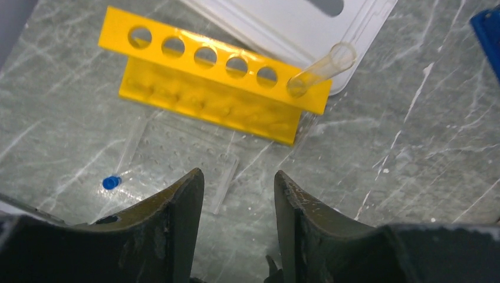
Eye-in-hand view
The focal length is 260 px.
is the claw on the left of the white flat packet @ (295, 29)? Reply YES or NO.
YES
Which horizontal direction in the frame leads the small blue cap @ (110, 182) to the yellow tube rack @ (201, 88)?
Right
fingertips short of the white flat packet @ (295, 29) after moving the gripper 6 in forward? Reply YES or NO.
YES
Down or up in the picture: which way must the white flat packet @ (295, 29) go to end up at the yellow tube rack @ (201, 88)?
Down
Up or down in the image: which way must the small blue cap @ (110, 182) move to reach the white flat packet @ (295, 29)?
Up
